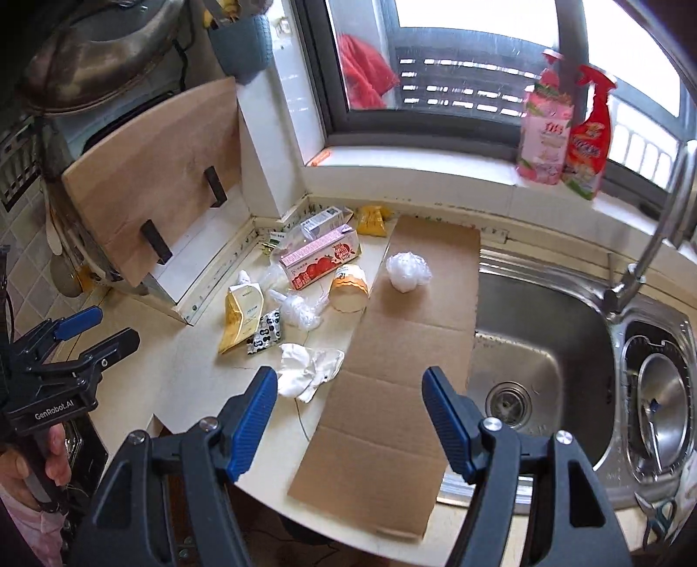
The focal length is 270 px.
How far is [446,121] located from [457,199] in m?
0.19

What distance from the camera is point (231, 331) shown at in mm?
404

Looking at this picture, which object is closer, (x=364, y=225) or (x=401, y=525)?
(x=401, y=525)

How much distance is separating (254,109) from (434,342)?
0.48 metres

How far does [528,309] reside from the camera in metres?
0.43

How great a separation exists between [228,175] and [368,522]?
1.861 feet

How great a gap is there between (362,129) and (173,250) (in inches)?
19.20

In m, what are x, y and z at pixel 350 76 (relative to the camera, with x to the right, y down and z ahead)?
(0.006, -0.718, 0.638)

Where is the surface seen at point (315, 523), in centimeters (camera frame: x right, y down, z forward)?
(-3.8, 25.1, 22.2)

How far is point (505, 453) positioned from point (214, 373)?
40.7 centimetres

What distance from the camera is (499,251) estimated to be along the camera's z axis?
0.43 meters

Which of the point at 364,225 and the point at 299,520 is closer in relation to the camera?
the point at 299,520

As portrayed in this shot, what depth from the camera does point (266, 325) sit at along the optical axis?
1.266ft

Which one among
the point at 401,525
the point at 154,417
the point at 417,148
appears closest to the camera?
the point at 401,525

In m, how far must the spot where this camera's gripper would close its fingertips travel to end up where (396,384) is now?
0.20

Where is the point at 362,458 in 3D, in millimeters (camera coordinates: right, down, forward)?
(15, 176, 262)

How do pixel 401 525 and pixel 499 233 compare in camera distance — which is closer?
pixel 401 525

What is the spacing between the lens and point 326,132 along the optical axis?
55.5 centimetres

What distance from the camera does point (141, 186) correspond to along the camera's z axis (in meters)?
0.25

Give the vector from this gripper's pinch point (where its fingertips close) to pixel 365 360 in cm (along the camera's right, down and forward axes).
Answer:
(2.0, 4.1, 20.9)

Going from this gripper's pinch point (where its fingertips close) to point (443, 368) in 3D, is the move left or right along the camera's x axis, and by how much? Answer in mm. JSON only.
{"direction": "right", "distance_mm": 117}

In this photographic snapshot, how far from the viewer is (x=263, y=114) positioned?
1.268 ft

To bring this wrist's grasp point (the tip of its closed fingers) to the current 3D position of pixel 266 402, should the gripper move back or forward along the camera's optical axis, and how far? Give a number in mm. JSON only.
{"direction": "back", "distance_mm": 32}

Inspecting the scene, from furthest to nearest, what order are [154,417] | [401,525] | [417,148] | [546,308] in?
1. [417,148]
2. [546,308]
3. [154,417]
4. [401,525]

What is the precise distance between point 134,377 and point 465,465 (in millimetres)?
565

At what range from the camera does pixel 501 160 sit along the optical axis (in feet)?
1.42

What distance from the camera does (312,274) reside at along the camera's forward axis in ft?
1.44
